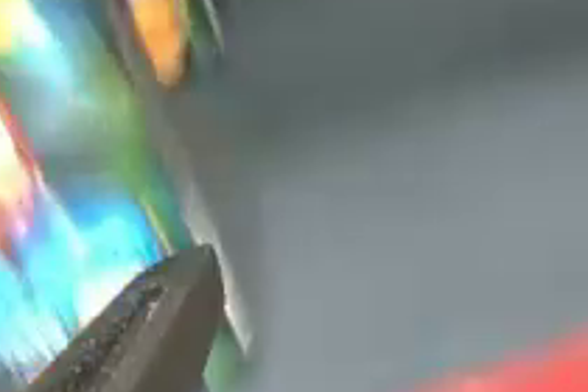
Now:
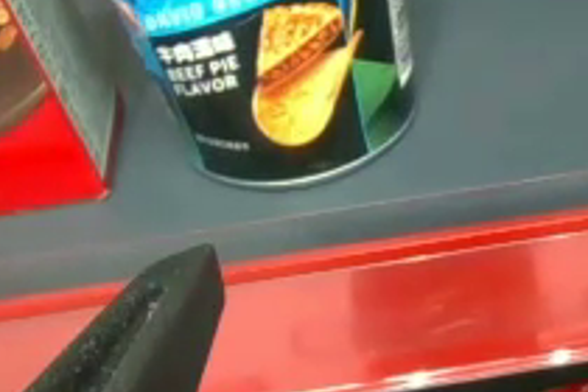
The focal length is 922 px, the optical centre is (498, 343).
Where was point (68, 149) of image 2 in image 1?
out of view
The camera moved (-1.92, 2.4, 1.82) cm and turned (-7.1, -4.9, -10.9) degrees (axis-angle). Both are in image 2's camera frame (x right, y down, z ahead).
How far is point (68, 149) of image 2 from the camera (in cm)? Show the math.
In image 1: out of view, so can't triangulate
Depth by eye ≈ 21.7 cm
